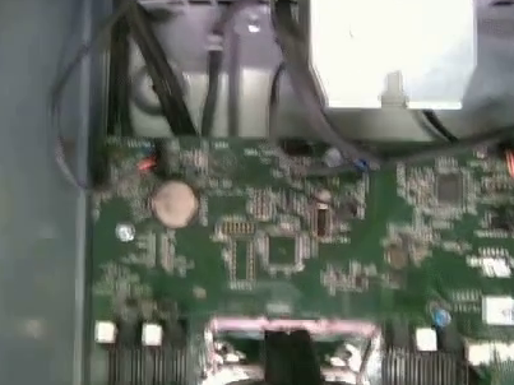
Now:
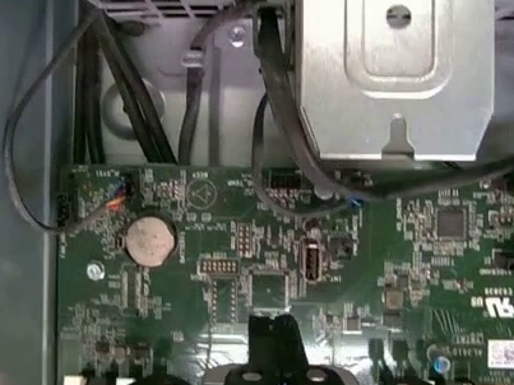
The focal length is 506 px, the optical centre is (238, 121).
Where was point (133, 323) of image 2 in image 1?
[159, 280]
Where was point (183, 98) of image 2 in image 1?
[205, 79]
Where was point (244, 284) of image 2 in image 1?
[261, 245]
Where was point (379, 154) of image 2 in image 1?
[379, 103]
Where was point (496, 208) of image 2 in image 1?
[491, 175]
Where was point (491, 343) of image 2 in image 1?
[488, 300]
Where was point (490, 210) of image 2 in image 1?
[486, 178]
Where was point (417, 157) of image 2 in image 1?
[411, 105]
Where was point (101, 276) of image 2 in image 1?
[131, 237]
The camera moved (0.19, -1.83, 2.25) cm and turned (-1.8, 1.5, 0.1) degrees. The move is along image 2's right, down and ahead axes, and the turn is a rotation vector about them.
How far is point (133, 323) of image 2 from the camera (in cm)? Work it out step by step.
In image 1: (159, 280)
Lens distortion: small
Without the rotation = (159, 280) rotated by (1.8, -1.5, -0.1) degrees = (146, 264)
Parallax in y = 264 - 323 = -59 px
Pixels from centre = 264 - 121 = 143 px
Depth = (focal length · move down - pixels from centre · move ahead) / parallax = (506 · (-1.83) - 143 · 2.25) / (-59) = (-925.98 - 321.75) / (-59) = -1247.73 / (-59) = 21.1 cm
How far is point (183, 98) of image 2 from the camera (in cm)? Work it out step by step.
In image 1: (205, 79)
Lens distortion: small
Without the rotation = (205, 79) rotated by (1.8, -1.5, -0.1) degrees = (191, 63)
Parallax in y = 63 - 98 = -35 px
Pixels from centre = 63 - 121 = -58 px
Depth = (focal length · move down - pixels from centre · move ahead) / parallax = (506 · (-1.83) - (-58) · 2.25) / (-35) = (-925.98 - (-130.5)) / (-35) = -795.48 / (-35) = 22.7 cm
